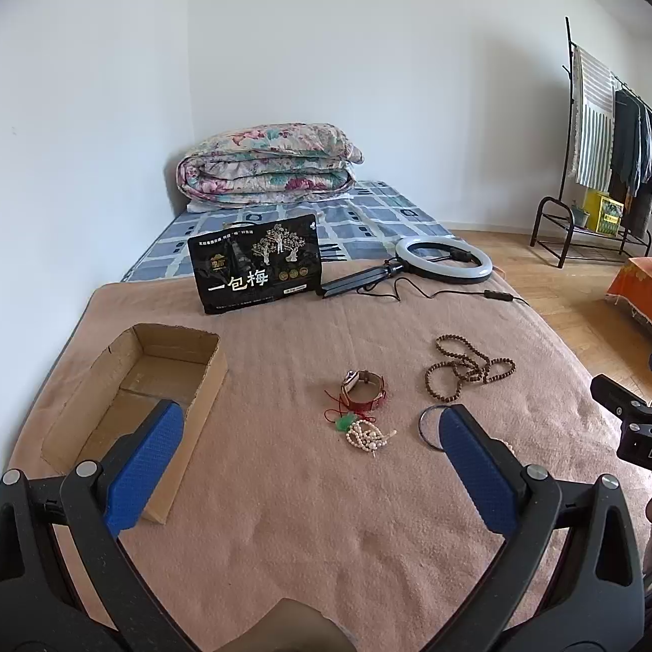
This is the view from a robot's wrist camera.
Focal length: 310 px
(1) how long is the black snack bag actually, not in the image
Solution: 9.1in
(2) width of the black snack bag?
Solution: 5.8in
(3) Identify the one closer to the camera: the black snack bag or the clothes rack at [553, 218].
Solution: The black snack bag
